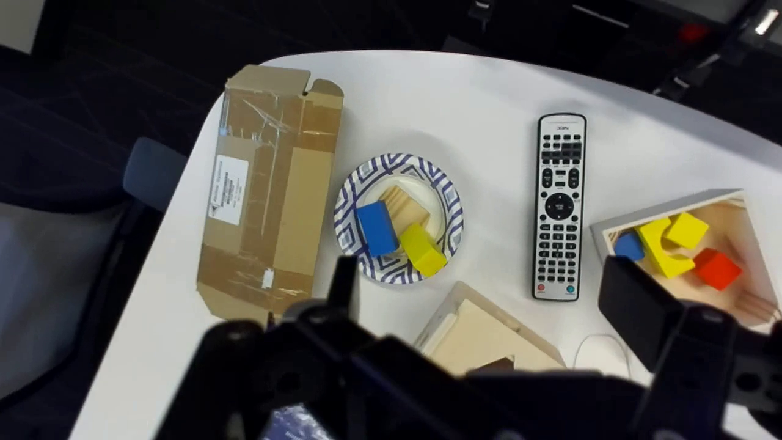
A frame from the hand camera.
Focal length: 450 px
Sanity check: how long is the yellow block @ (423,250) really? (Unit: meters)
Around 0.063 meters long.
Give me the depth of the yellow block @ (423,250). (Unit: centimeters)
48.3 centimeters or so.
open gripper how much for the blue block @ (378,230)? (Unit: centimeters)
About 3.5 centimeters.
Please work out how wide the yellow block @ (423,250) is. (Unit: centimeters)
My estimate is 3.3 centimeters.
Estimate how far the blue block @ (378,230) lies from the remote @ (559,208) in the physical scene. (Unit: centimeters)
Straight line: 20.0 centimeters.
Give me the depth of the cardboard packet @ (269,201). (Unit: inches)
It's roughly 19.4 inches from the lens.
